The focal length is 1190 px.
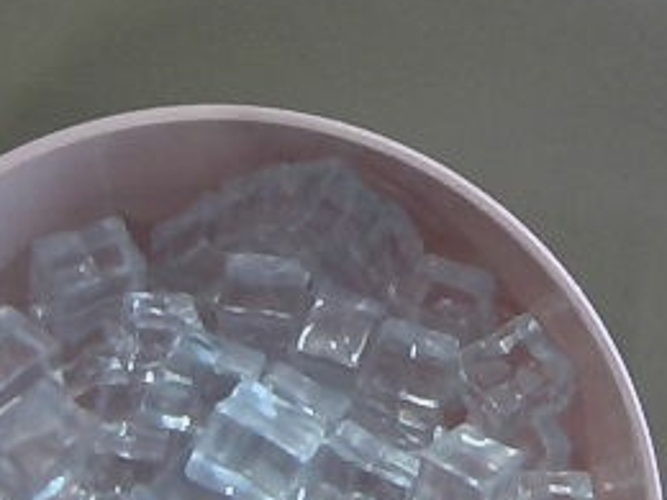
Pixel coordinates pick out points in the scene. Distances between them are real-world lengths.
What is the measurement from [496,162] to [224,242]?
0.090 meters

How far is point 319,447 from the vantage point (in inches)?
12.21

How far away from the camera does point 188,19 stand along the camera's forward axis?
0.374 metres

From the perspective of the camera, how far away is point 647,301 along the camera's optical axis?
1.180 feet

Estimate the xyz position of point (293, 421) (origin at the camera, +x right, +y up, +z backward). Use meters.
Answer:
(-0.009, -0.042, -0.306)

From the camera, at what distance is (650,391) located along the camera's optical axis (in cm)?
36.1

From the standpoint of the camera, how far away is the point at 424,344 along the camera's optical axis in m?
0.315

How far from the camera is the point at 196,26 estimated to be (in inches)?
14.71

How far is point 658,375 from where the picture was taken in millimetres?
361

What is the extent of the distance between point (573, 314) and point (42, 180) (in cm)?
12.9

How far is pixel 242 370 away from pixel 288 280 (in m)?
0.025

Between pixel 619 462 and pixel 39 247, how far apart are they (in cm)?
15.9

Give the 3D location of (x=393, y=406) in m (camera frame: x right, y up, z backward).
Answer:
(0.016, -0.040, -0.314)

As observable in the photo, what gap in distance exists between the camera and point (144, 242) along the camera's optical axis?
33.8cm

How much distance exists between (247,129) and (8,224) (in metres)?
0.069

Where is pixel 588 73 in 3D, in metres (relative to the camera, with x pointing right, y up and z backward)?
(0.078, 0.054, -0.359)

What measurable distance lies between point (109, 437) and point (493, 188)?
130 mm

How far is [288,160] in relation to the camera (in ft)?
1.002

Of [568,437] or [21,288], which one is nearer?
[568,437]
